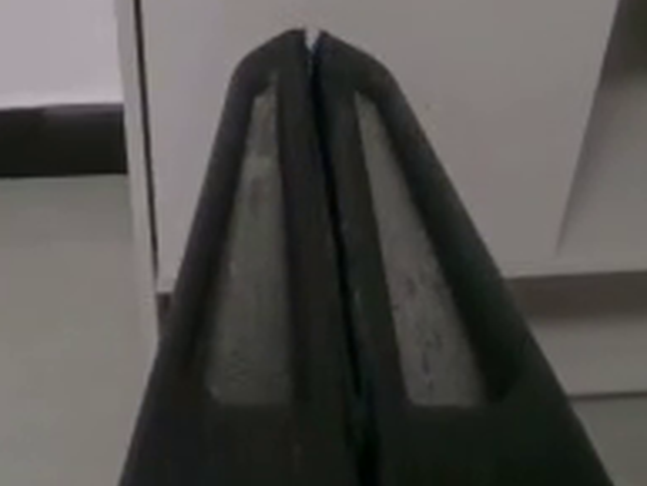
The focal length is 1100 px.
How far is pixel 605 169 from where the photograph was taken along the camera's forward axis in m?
0.586

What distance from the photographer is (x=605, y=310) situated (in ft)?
2.124

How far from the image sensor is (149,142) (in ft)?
1.445

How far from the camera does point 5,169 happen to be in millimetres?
679

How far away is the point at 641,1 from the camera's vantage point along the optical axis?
0.673 metres

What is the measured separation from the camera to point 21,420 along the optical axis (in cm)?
58.5

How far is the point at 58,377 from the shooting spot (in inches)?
23.77

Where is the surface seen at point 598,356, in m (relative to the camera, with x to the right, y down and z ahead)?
(0.151, 0.062, 0.636)

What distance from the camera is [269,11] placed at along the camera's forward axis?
0.405 m

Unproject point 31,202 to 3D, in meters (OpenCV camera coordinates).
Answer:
(-0.185, -0.026, 0.675)

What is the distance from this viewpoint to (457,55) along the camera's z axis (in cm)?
43.5
